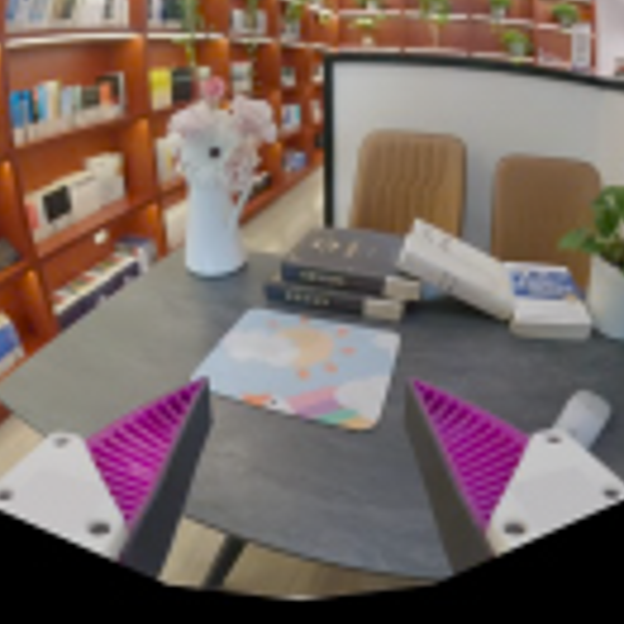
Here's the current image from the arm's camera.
Give the pixel coordinates of a grey table. Not visible? Then just say not visible.
Answer:
(316,493)
Work out how far the colourful mouse mat at (302,369) is from the camera's viewpoint. I need it in centimetres. Not visible? Then just say not visible.
Answer:
56.9
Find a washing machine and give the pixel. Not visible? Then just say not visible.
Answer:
not visible
What is the distance between point (264,464) and point (130,188), measured point to point? I need it in centimetres.
Answer:
200.1
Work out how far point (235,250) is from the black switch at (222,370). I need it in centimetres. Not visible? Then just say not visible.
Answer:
not visible
From this vantage point, how far off is point (597,202)? I need it in centimetres.
Answer:
50.3
